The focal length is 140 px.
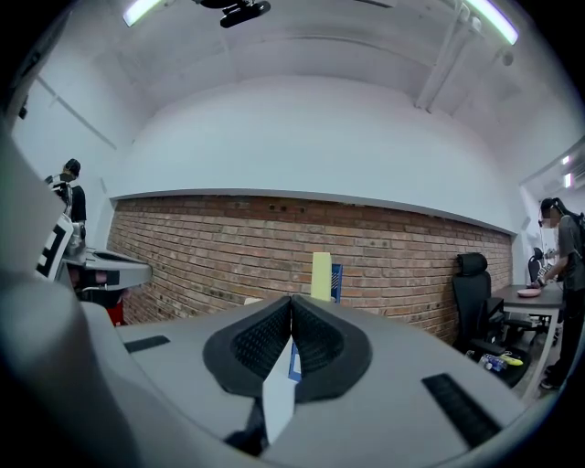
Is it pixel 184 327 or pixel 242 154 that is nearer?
pixel 184 327

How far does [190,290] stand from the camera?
760mm

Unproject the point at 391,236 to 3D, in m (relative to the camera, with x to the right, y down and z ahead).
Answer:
(0.627, 0.032, 0.767)

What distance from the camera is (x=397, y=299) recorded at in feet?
2.21

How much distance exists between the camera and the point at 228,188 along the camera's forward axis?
0.77 metres

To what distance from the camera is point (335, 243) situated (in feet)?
2.56

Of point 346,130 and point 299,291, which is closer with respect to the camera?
point 299,291

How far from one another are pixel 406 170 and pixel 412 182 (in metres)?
0.09

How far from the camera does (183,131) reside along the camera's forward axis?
3.161ft

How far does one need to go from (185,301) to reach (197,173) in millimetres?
890

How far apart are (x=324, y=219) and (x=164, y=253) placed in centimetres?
119.9

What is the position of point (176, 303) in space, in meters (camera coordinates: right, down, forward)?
(-0.822, 0.517, 0.739)

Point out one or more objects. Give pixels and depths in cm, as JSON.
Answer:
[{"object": "folder", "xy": [321, 274], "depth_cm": 28.8}]

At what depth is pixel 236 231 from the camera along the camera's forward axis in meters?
0.83

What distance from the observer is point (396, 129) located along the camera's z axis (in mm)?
824

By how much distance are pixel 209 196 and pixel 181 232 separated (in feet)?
1.13

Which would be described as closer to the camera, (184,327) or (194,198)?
(184,327)

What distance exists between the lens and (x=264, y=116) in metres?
0.90
